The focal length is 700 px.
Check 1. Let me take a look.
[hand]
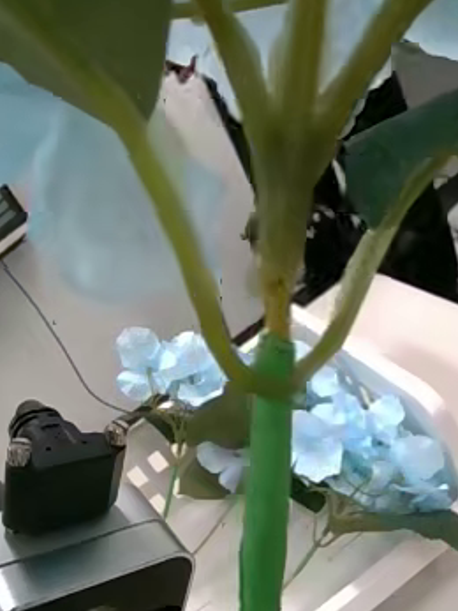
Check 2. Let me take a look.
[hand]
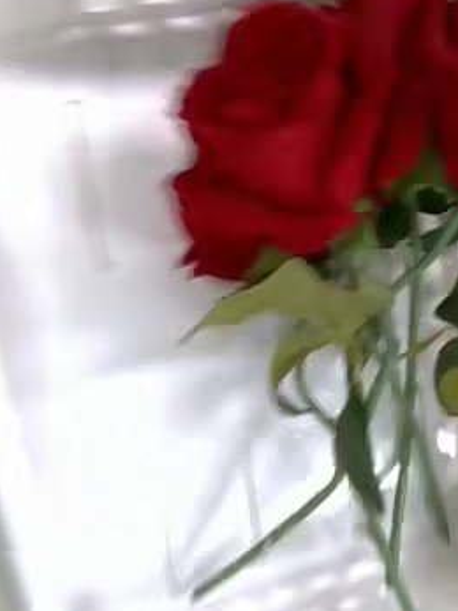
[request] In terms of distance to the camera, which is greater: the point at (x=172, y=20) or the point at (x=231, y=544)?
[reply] point at (x=231, y=544)
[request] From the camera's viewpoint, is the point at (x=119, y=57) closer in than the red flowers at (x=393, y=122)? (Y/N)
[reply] N
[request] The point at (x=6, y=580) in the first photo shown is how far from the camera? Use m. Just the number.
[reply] 0.110
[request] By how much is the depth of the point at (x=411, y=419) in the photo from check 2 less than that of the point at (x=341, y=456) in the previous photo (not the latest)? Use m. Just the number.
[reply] 0.117
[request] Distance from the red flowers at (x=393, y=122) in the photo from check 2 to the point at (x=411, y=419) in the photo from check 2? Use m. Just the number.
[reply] 0.191
